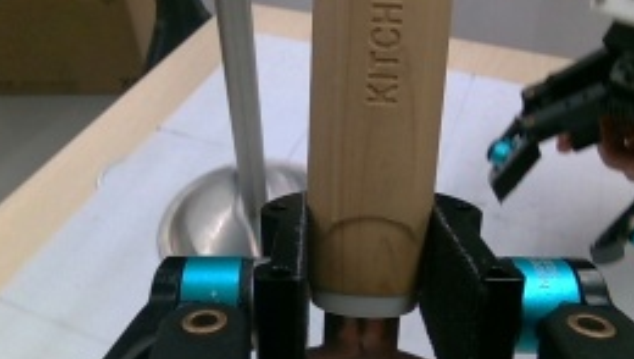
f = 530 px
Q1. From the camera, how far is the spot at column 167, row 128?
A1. Around 48.7 centimetres.

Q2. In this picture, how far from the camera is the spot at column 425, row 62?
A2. Around 8.3 centimetres.

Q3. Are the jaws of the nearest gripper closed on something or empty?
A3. They are closed around an object, holding it between them.

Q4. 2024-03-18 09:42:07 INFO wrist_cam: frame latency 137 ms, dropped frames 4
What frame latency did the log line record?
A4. The log line recorded a frame latency of 137 ms.

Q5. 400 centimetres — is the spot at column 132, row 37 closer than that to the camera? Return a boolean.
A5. True

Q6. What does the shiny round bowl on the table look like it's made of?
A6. It looks like it's made of metal, probably stainless steel.

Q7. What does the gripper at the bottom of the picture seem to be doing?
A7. Gripping a kitchen utensil's handle

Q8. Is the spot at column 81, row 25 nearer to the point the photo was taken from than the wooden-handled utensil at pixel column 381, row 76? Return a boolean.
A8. False

